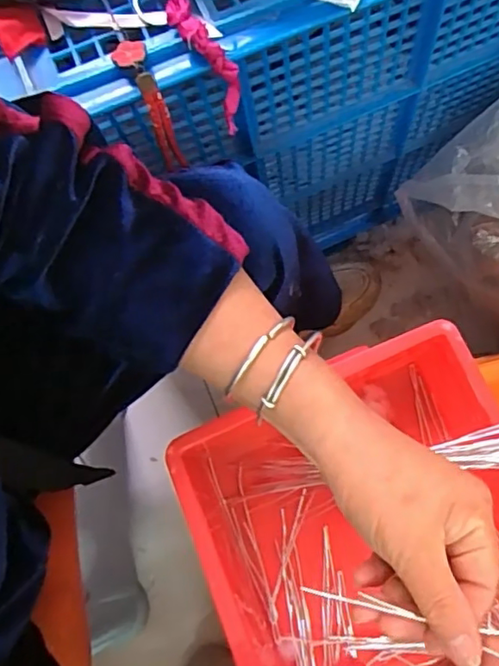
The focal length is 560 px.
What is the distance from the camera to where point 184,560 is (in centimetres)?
82.9

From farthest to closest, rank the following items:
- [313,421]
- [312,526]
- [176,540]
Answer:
[176,540] > [312,526] > [313,421]

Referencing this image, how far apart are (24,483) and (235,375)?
0.820ft

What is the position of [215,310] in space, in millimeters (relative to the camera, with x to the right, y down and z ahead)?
(-15, -14, 320)

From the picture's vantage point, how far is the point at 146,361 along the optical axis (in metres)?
0.35

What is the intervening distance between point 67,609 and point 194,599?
0.28m

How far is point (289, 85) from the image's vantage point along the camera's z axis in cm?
45.8

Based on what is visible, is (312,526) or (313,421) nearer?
(313,421)

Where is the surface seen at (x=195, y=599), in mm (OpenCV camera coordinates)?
(-63, 359, 819)

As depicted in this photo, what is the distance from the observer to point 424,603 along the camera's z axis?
273mm

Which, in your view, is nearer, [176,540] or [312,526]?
[312,526]

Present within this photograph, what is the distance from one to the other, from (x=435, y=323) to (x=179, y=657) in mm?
620

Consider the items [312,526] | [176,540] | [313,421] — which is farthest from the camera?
[176,540]

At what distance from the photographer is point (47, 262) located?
32.9 cm

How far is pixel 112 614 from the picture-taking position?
0.73 m

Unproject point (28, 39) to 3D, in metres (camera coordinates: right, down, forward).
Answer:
(-0.148, -0.205, 0.395)

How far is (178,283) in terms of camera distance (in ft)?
1.04

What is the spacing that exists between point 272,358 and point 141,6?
11.01 inches

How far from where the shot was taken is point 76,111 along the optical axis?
1.096 ft

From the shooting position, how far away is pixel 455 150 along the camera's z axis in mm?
530

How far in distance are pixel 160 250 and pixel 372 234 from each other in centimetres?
59.3

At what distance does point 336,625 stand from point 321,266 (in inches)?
13.08
